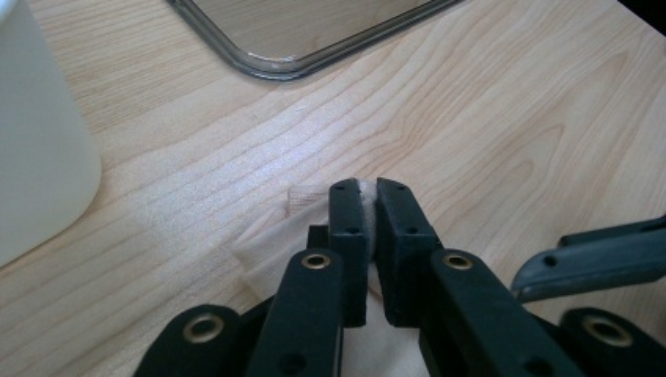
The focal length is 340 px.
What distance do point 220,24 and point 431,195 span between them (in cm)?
13.7

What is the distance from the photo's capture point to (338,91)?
0.18 m

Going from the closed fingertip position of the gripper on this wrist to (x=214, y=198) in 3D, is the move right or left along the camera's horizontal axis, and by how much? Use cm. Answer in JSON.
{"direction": "left", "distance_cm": 5.6}

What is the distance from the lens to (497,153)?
189 mm

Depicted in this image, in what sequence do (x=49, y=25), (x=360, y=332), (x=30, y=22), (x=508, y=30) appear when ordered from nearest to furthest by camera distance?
(x=30, y=22), (x=360, y=332), (x=49, y=25), (x=508, y=30)

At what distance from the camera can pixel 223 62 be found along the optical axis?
164 millimetres

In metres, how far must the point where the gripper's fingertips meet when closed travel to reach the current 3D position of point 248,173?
0.06

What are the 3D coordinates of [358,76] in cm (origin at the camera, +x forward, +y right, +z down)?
(18.6, 1.4, -6.2)

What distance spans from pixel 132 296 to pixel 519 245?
164mm

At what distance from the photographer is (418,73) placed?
201 mm

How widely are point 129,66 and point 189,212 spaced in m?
0.08

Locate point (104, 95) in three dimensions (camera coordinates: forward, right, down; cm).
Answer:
(14.0, -9.5, -3.9)

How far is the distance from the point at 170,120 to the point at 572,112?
0.24 m

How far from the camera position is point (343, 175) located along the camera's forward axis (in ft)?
0.51

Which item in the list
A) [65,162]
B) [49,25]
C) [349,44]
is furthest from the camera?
[349,44]

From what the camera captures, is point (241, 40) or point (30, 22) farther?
point (241, 40)

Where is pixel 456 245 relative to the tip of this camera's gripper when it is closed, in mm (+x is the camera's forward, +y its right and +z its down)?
(40, 46, 18)

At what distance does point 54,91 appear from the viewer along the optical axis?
79mm

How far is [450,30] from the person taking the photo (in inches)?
9.09

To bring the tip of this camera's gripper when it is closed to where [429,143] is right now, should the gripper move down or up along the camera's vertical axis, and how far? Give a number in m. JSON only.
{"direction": "up", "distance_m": 0.031}

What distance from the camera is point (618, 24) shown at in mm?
311

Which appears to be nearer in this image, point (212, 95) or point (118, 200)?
point (118, 200)

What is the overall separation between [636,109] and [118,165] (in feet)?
1.10

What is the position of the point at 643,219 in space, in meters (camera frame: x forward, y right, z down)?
(0.196, 0.180, 0.017)

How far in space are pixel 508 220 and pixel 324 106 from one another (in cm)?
10.8

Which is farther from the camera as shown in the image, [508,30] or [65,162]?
[508,30]

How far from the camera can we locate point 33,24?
70mm
